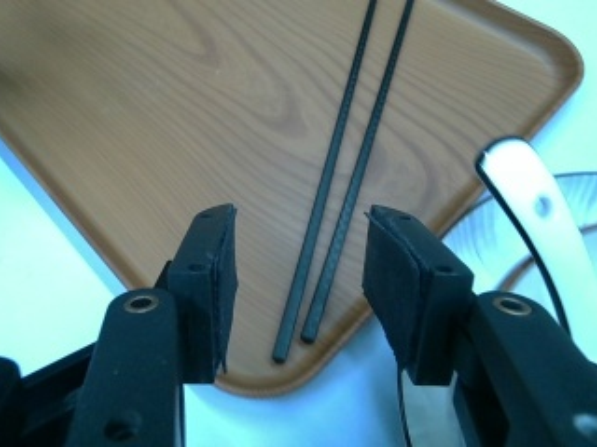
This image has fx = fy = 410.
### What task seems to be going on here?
The gripper seems to be picking up or placing utensils at a tray.

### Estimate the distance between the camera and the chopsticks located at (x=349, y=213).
19.8 cm.

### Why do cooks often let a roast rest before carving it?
Resting helps the meat hold on to its juices when it's cut.

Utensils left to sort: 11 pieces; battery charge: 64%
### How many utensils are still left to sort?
There are 11 pieces left to sort.

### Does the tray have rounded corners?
Yes, the tray's corners are rounded.

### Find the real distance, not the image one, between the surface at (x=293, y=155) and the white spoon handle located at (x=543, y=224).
12.9 cm.

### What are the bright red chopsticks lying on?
They're black, and on a tray.

